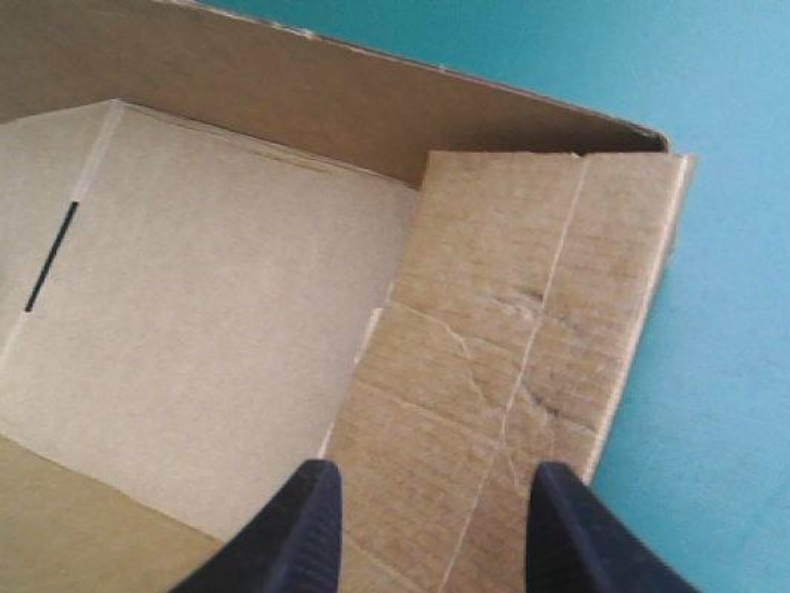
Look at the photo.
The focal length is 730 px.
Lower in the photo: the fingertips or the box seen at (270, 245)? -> The fingertips.
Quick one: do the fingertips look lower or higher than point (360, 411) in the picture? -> Lower.
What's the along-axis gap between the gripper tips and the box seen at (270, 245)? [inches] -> 8.7
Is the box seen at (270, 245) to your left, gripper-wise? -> Yes.
